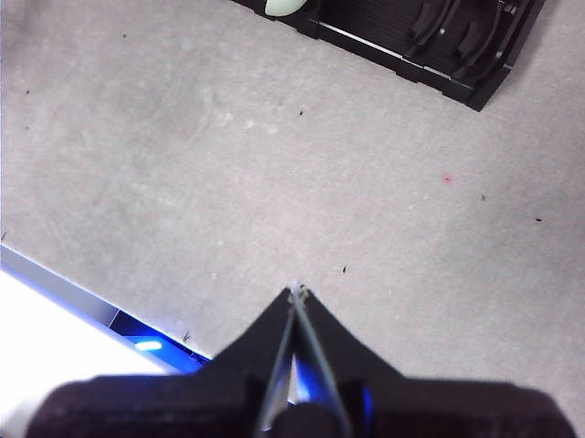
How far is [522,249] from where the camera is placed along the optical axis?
383mm

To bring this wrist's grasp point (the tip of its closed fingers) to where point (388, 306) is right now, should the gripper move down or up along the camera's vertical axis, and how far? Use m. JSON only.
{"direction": "down", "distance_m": 0.057}

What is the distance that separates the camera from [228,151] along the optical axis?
0.420m

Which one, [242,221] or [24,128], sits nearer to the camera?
[242,221]

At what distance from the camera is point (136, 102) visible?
0.436 metres

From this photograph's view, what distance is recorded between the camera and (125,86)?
1.443 feet

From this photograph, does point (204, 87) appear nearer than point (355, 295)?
No

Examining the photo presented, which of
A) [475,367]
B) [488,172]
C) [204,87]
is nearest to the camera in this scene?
[475,367]

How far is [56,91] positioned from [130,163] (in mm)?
120

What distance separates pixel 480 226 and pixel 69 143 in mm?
423

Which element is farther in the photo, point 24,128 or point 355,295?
point 24,128

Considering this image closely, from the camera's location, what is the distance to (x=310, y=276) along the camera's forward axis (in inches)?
15.47

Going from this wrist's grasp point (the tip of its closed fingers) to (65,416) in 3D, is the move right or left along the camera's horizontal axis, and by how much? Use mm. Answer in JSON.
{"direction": "left", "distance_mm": 29}

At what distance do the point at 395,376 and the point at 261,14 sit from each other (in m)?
0.442

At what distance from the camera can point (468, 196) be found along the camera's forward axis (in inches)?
15.56

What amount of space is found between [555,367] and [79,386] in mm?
415

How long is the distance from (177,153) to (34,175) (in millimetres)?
152

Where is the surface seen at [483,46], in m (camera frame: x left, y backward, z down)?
(-0.176, -0.396, -0.164)

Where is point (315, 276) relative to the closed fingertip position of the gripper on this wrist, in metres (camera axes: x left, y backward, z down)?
(-0.015, -0.259, 0.031)

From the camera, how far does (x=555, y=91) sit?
407 mm

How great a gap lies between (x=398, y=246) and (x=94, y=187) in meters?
0.310

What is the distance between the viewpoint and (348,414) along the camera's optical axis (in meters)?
0.068

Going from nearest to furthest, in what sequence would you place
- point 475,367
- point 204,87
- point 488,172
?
point 475,367 < point 488,172 < point 204,87

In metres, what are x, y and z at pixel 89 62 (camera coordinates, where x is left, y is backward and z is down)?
(0.228, -0.448, -0.168)

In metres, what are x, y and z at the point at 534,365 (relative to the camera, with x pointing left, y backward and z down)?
(-0.207, -0.366, 0.131)

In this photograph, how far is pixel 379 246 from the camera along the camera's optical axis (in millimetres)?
393

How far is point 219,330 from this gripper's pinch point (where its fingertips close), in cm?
27.9
